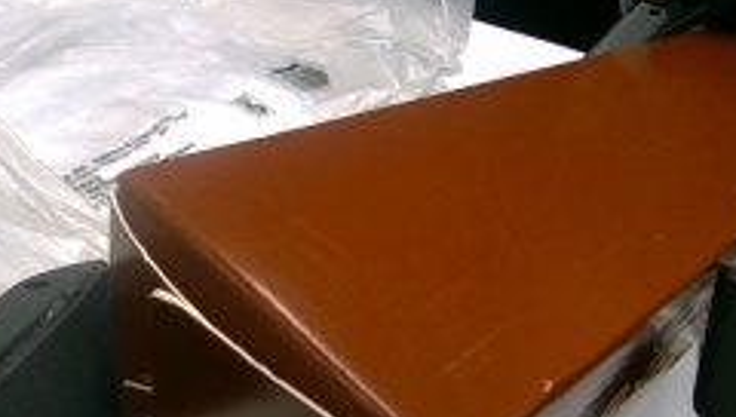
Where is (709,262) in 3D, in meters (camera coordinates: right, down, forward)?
(0.060, 0.010, 0.119)

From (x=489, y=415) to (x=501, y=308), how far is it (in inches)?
0.82

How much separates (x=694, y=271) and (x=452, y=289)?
5.3 cm

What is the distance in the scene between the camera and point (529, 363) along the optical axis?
0.291 feet

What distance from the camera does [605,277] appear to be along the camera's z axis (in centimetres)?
10.9

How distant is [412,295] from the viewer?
8.1 centimetres

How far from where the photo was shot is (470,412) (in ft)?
0.262

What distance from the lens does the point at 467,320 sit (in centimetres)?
9.4

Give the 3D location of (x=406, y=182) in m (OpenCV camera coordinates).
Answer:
(0.006, -0.004, 0.103)

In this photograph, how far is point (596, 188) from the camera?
0.131 m

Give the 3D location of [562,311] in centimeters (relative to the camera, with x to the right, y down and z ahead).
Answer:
(2.9, 1.5, 10.0)

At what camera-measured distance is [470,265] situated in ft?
0.316

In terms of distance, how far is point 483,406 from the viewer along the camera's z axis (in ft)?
0.266

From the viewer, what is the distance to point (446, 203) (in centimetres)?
11.6
